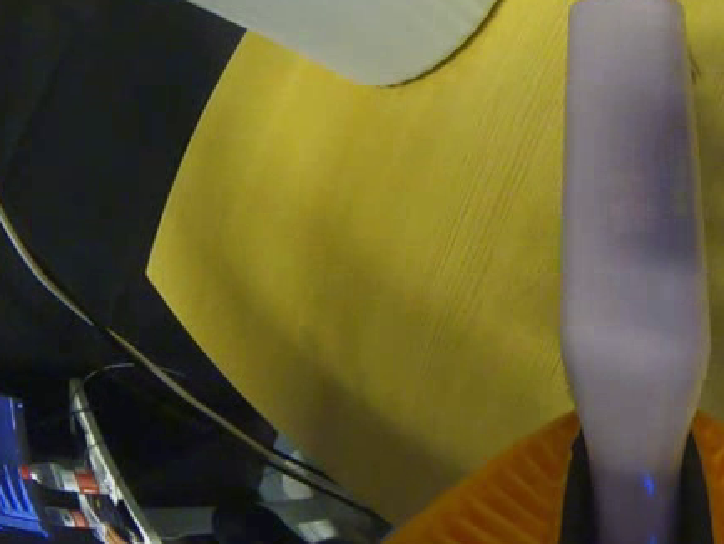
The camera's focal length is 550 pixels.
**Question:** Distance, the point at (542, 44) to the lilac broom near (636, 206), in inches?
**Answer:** About 9.1 in.

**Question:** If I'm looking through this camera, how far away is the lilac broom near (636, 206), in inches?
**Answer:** It's 3.8 in away.

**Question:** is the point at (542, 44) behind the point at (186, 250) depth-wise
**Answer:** No

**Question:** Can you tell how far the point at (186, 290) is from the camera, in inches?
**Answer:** Looks like 22.1 in.

